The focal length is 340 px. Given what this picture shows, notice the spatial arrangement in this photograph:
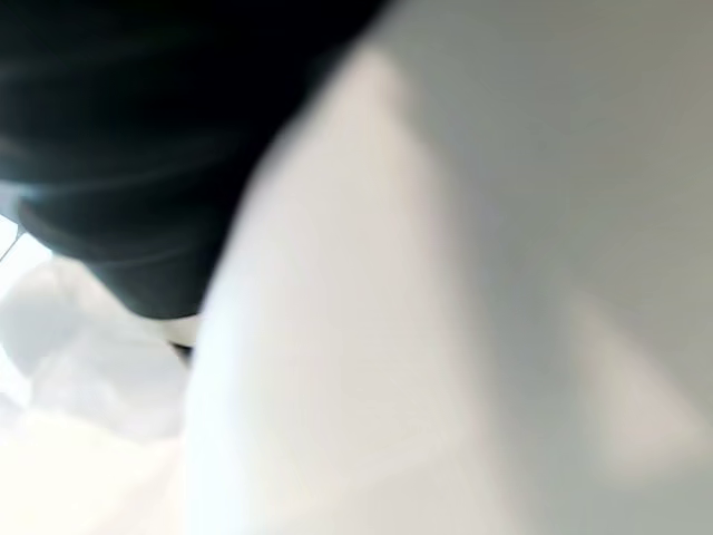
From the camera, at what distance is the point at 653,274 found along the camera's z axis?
4.28 inches

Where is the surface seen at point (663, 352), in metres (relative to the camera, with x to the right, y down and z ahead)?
(0.102, 0.023, 0.108)

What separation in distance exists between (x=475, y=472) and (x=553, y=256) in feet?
0.255

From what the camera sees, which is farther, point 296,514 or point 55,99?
point 296,514

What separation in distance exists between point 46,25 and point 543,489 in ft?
0.628

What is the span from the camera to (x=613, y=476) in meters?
0.102

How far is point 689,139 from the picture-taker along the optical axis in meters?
0.107

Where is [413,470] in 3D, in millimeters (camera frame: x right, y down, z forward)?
(22, 64, 114)

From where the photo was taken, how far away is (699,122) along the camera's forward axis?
105 mm

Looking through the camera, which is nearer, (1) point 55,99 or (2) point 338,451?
(1) point 55,99

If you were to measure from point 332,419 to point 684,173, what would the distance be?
0.147 meters

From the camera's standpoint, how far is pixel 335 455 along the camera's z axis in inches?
4.97

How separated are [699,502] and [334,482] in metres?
0.107

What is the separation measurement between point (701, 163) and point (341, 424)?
15.0 cm

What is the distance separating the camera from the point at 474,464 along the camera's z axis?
0.369 ft

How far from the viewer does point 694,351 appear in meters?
0.099

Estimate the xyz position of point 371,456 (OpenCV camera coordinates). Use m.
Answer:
(0.008, 0.061, 0.116)

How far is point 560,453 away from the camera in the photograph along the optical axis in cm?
10.2

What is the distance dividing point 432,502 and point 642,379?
0.246 ft

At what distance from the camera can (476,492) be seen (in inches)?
4.37
